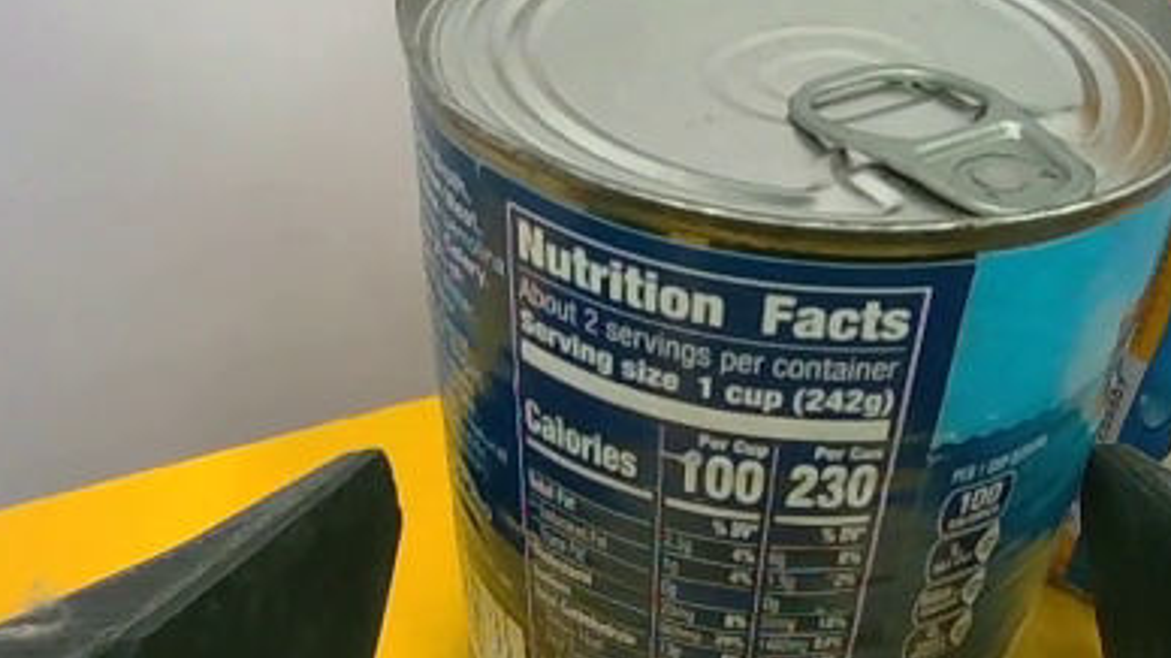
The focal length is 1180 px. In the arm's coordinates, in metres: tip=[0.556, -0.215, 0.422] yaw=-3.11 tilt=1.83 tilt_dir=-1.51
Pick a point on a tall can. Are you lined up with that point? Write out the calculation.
Tall can: at (804, 170)
Where the gripper would land if lowered straight down: (733, 473)
Offset right in the image: about 0.002 m
Offset up in the image: about -0.027 m, after correcting for the viewing angle (in raw pixels, the point is above the landing spot)
Image right, in the arm's axes = (cos(yaw), sin(yaw)) = (cos(-3.11), sin(-3.11)) = (-1.000, -0.032)
Image up, in the arm's axes = (-sin(yaw), cos(yaw)) = (0.032, -1.000)
Move = offset right * image right + offset up * image up = 0.002 * (-1.000, -0.032) + (-0.027) * (0.032, -1.000) = (-0.003, 0.027) m
Target = tip + move = (0.556, -0.215) + (-0.003, 0.027) = (0.553, -0.188) m
Length of the move = sqrt((-0.003)^2 + 0.027^2) = 0.027 m
Lined up (within 0.02 m)? 0.027 >= 0.02, so no
